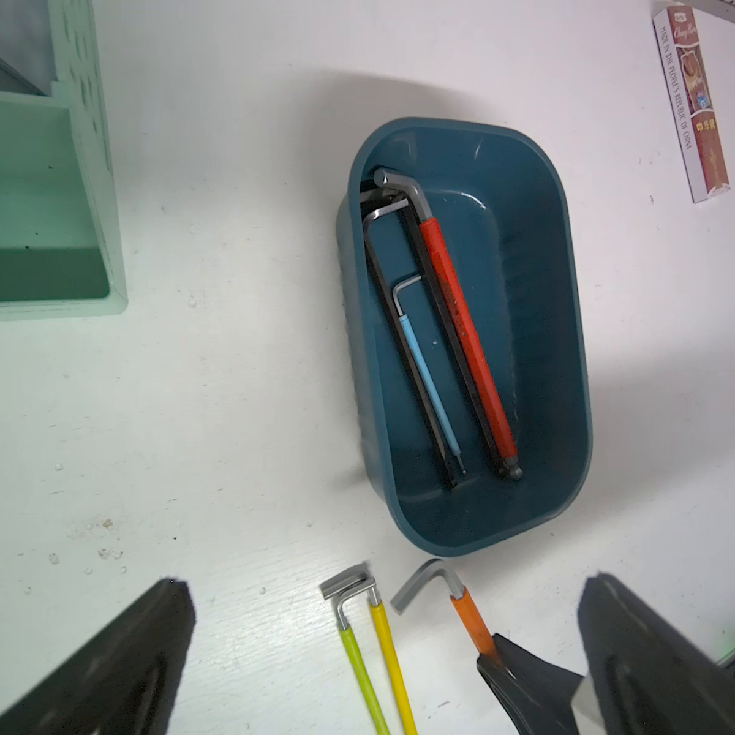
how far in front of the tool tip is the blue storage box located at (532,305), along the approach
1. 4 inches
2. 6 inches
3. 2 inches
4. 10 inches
4
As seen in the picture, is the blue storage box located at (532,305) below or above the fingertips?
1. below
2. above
2
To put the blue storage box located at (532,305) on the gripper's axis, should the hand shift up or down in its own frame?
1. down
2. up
1
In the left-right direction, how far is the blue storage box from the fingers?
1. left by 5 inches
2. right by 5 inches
2
